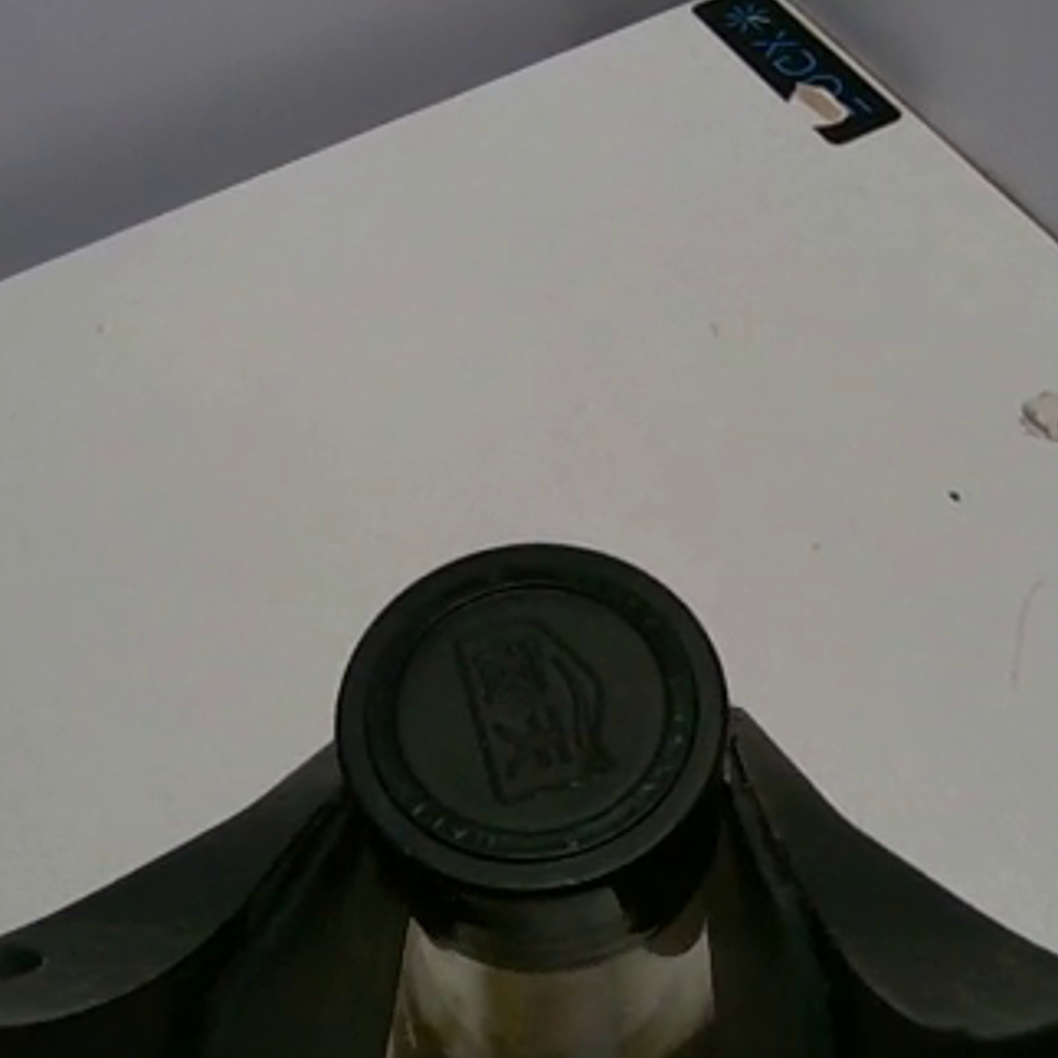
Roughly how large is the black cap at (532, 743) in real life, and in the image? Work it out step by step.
Real size ≈ 3.9 cm
Endpoints: (532, 548), (532, 967)
Size in pixels = 967 - 548 = 419 px
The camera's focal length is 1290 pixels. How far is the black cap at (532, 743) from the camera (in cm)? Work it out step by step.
Distance from the camera = focal length · real size / size in pixels = 1290 · 3.9 / 419 = 12.0 cm
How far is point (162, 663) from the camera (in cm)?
39.7
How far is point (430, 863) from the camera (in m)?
0.107
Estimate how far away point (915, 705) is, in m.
0.374
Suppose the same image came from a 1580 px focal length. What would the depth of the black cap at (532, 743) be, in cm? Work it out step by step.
Distance from the camera = focal length · real size / size in pixels = 1580 · 3.9 / 419 = 14.7 cm
